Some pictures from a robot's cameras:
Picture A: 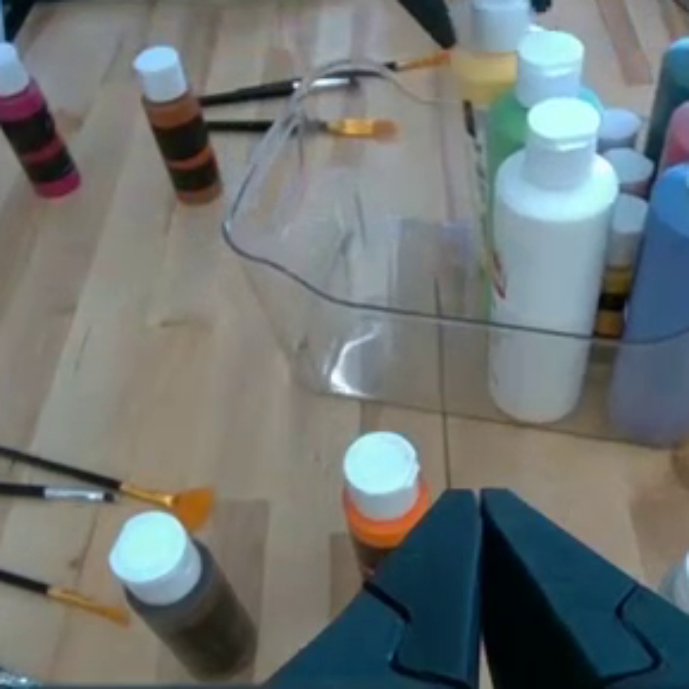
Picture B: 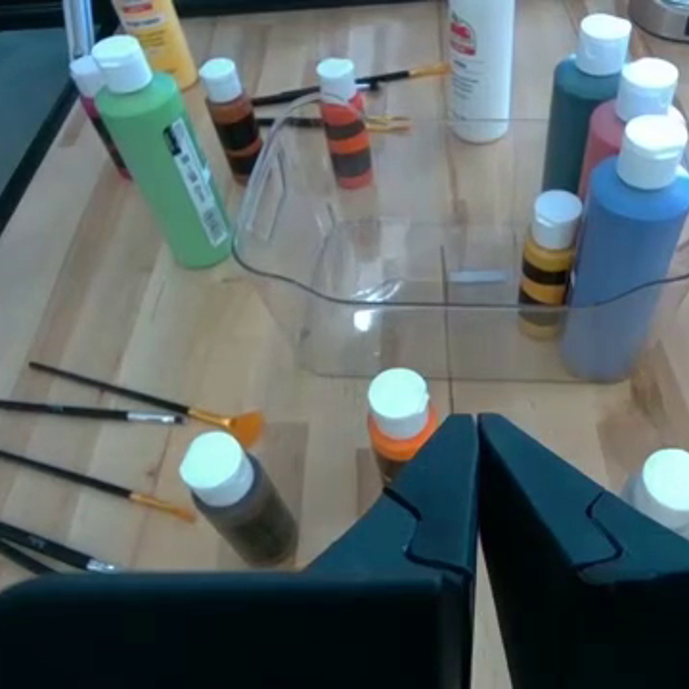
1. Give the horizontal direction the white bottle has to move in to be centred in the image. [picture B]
Left
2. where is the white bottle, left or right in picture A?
Right
